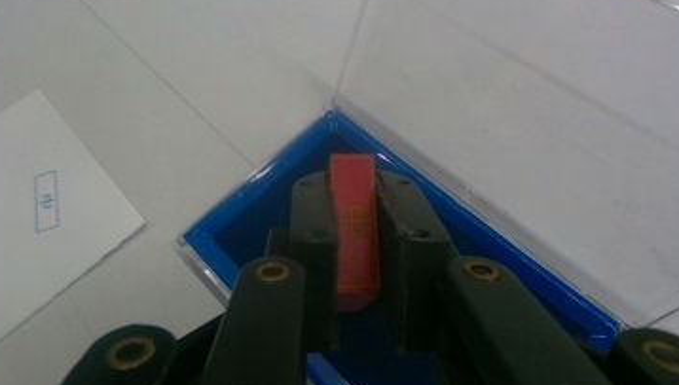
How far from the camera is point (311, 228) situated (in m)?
0.082

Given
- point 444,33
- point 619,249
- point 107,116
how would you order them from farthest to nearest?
point 444,33, point 107,116, point 619,249

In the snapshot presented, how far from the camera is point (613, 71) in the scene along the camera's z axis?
20.8cm

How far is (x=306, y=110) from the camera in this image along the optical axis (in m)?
0.198

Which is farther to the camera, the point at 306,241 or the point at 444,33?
the point at 444,33

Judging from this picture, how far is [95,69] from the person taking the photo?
0.210 m

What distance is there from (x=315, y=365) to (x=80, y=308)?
97mm

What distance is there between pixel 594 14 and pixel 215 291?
23.8 centimetres

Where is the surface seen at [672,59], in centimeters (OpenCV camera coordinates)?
(16.4, -6.6, 21.2)

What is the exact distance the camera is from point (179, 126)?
19.4cm

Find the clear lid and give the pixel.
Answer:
(520, 99)

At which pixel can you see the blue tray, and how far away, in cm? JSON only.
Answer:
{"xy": [245, 207], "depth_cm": 15.8}

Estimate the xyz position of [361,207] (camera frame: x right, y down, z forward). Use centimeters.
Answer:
(0.5, 0.4, 9.9)

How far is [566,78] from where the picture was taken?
20.6cm

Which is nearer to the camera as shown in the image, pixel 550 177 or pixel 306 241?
pixel 306 241

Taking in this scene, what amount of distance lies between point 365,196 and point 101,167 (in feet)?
0.469

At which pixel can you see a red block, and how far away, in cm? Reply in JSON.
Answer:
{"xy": [355, 228], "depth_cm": 9.6}

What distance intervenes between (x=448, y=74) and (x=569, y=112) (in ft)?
0.191

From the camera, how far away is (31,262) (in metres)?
0.164

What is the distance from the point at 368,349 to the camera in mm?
137
